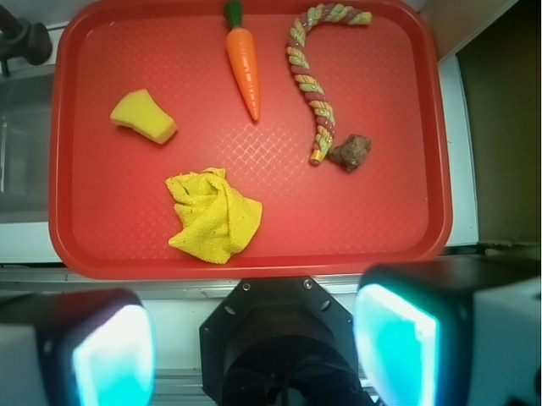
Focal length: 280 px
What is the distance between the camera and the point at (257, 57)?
29 cm
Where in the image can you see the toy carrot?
(242, 63)
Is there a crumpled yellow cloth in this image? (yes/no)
yes
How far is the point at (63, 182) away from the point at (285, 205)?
23 cm
